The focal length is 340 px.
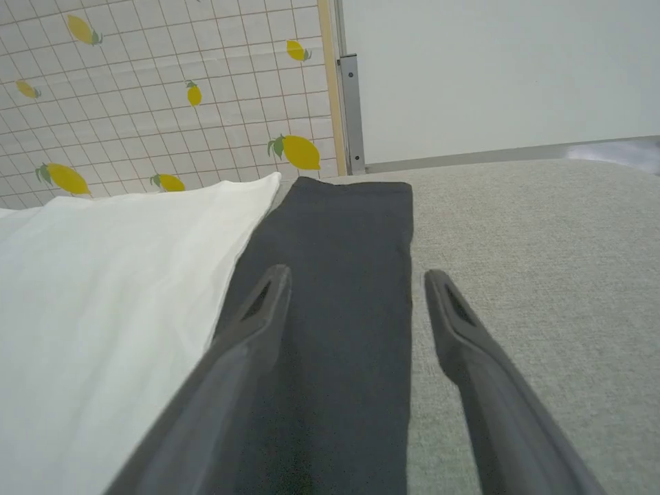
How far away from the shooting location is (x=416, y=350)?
5.82 inches

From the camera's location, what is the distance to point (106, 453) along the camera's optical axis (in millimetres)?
128

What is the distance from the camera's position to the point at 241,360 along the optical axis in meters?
0.076

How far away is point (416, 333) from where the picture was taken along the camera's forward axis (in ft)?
0.508

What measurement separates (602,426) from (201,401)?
0.452 feet

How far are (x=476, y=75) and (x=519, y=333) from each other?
917 mm

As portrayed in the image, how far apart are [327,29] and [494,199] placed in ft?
1.870

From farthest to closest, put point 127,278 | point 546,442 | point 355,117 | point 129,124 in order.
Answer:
point 355,117 > point 129,124 > point 127,278 > point 546,442

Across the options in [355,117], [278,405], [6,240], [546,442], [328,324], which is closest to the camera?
[546,442]

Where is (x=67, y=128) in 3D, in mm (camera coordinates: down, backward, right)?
(-274, -780, -601)

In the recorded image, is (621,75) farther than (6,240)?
Yes

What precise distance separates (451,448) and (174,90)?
32.38 inches

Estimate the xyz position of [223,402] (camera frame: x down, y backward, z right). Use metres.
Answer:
(0.030, -0.067, -0.021)

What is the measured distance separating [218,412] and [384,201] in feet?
0.693

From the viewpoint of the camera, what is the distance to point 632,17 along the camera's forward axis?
767 mm

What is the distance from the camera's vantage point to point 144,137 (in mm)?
791

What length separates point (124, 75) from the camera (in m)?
0.709

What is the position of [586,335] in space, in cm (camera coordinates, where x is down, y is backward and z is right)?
(4.0, -14.8, 11.8)

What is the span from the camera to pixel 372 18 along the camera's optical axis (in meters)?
0.798

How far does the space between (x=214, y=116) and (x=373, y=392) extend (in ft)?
2.514

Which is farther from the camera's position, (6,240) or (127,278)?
(6,240)

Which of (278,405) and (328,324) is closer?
(278,405)

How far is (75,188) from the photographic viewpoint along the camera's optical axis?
0.873 meters
